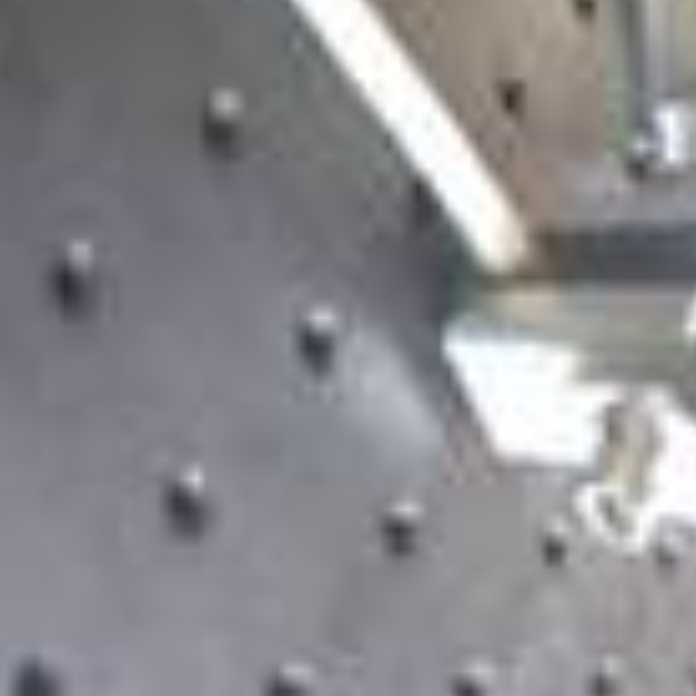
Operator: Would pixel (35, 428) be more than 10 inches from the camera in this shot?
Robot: No.
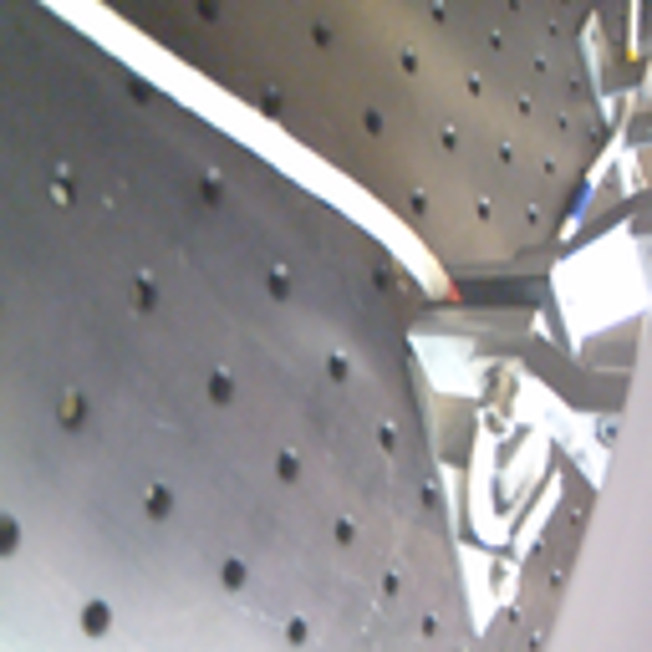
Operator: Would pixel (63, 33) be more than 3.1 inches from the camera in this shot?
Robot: Yes.
